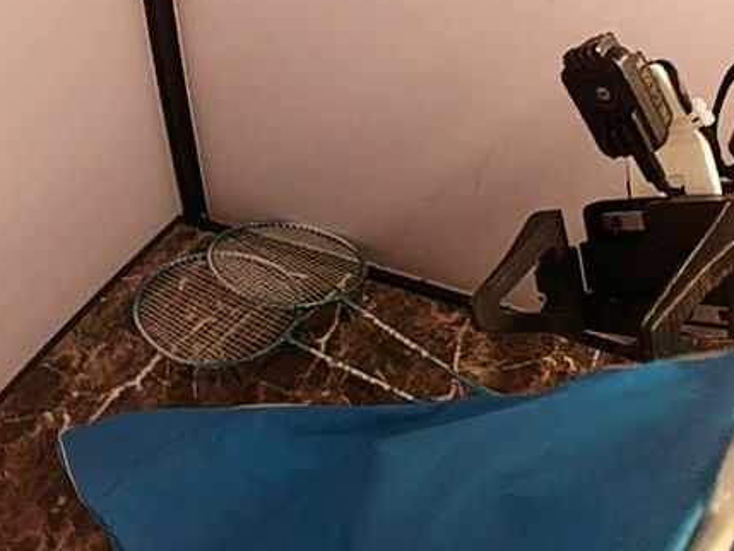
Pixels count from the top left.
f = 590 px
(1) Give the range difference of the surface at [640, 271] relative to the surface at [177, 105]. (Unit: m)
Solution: -0.562
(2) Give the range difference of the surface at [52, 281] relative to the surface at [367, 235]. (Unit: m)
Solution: -0.143
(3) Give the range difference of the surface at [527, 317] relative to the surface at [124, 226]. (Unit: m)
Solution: -0.539
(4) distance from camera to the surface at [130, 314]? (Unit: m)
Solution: 0.739
